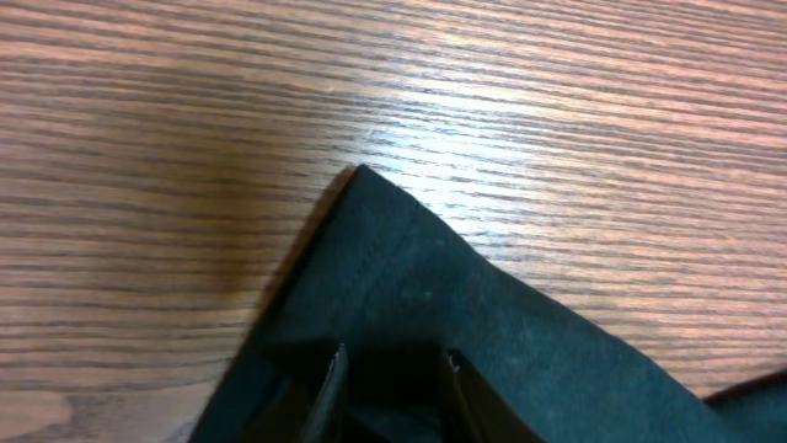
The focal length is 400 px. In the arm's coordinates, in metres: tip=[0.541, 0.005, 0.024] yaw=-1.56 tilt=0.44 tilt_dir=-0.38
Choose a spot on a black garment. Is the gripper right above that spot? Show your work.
Black garment: at (395, 293)
Spot straight below the gripper: (379, 337)
Gap right in the image ≈ 0.004 m
Gap up in the image ≈ 0.012 m
Image right, in the arm's axes = (cos(yaw), sin(yaw)) = (cos(-1.56), sin(-1.56)) = (0.011, -1.000)
Image up, in the arm's axes = (-sin(yaw), cos(yaw)) = (1.000, 0.011)
Move = gap right × image right + gap up × image up = 0.004 × (0.011, -1.000) + 0.012 × (1.000, 0.011) = (0.012, -0.004) m
Goal = tip + move = (0.541, 0.005) + (0.012, -0.004) = (0.553, 0.001) m
Distance to move = √(0.012² + (-0.004)²) = 0.013 m
Lined up (within 0.02 m)? 0.013 < 0.02, so yes
